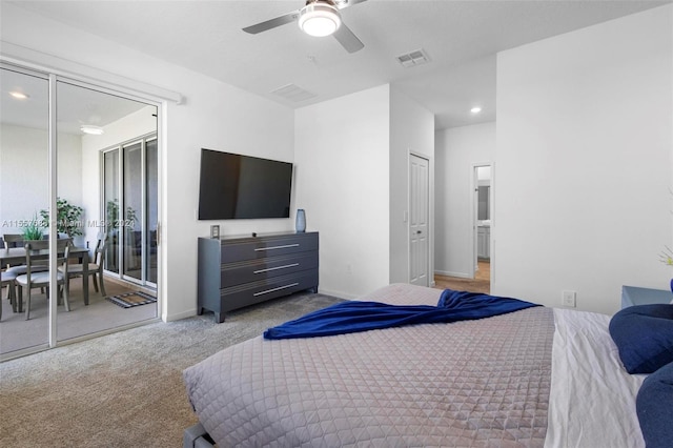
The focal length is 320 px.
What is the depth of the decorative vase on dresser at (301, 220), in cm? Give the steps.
Endpoints: (300, 208), (300, 232)
Physical span ~ 34.7 cm
Span in the image = 232 - 208 = 24 px
Depth = focal length * physical span / span in the image = 320 * 34.7 / 24 = 462.7 cm
